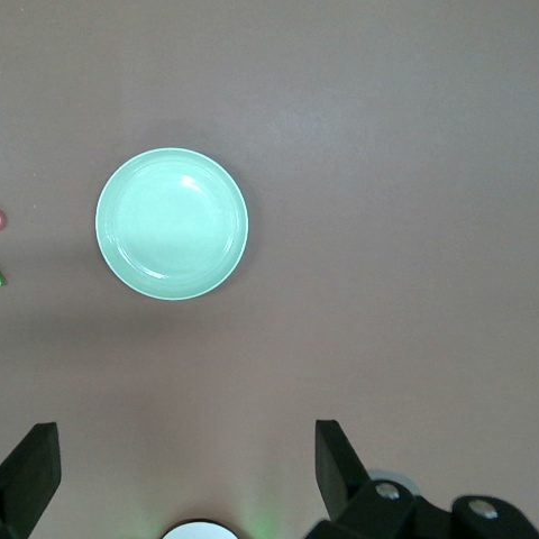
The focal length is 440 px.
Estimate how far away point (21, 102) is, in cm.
56.1
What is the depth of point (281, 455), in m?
0.66
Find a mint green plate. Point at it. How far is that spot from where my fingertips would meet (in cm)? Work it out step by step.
Where the fingertips would meet: pixel (187, 429), depth ≈ 16.4 cm
Mint green plate: pixel (172, 218), depth ≈ 58.5 cm
Forward = object depth − fingertip depth = 58.5 − 16.4 = 42.1 cm
Right of the fingertips ≈ -4.8 cm
Down from the fingertips ≈ -13.1 cm
Total distance = √(forward² + right² + down²) = √(42.1² + (-4.8)² + (-13.1)²) = 44.4 cm
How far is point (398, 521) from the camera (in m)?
0.09
